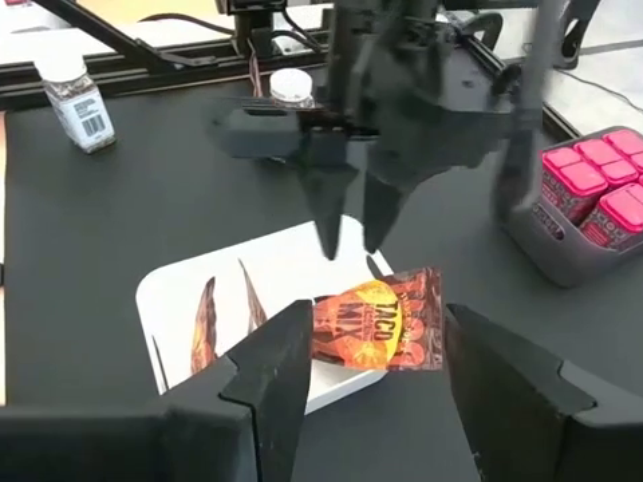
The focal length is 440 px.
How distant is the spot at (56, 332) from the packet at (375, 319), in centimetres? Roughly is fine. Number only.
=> 29
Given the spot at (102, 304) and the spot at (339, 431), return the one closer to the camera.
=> spot at (339, 431)
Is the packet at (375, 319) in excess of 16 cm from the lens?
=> Yes
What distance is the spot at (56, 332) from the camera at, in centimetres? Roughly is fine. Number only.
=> 40
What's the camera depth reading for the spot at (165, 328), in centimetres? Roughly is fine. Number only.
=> 33
